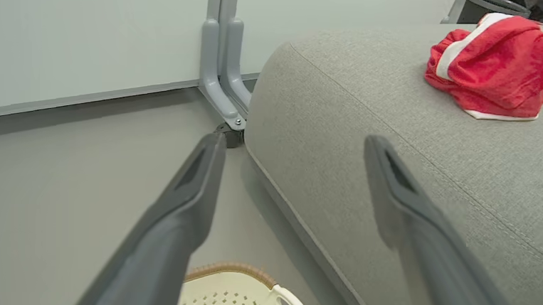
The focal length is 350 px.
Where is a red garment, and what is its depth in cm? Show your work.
Location: (491, 66)
Edges: (468, 113), (519, 16)
Apparent span = sqrt((519 - 468)^2 + (113 - 16)^2) = 110 px
Physical span ≈ 13.8 cm
Depth = focal length * physical span / apparent span = 350 * 13.8 / 110 = 43.9 cm
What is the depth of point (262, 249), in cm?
62.1
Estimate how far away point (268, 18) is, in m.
0.90
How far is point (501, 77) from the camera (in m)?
0.40
